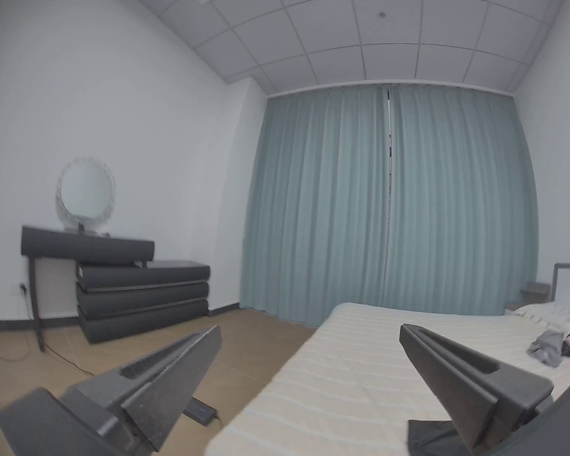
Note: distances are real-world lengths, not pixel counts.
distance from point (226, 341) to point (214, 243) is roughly 1.0 metres
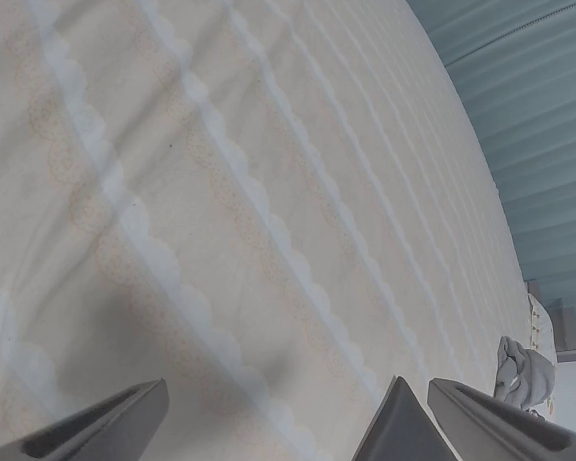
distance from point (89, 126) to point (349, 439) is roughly 0.3 metres
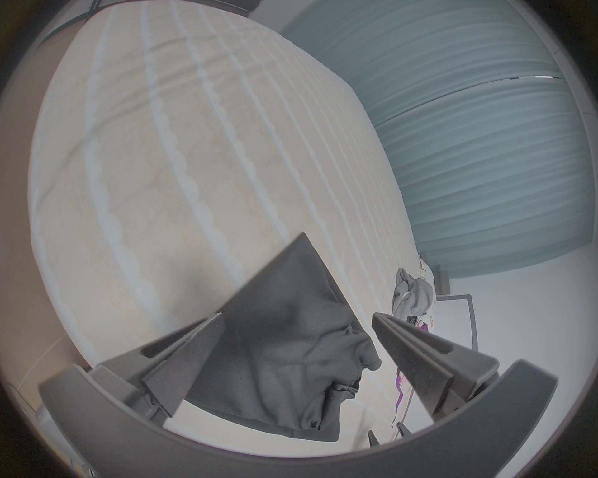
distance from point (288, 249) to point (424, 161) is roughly 1.5 metres
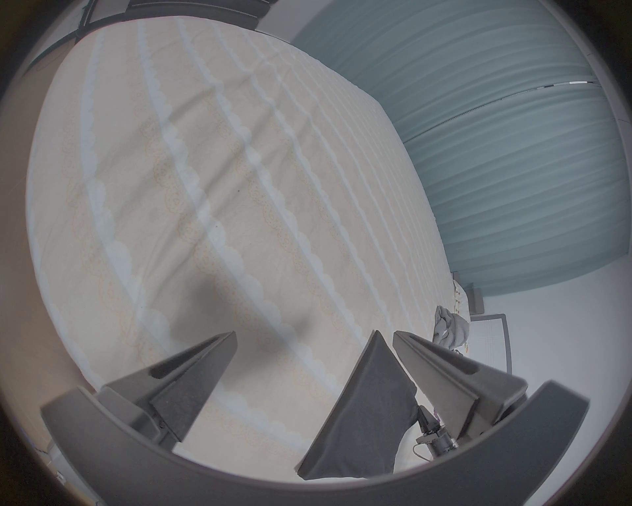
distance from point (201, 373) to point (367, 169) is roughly 0.4 metres
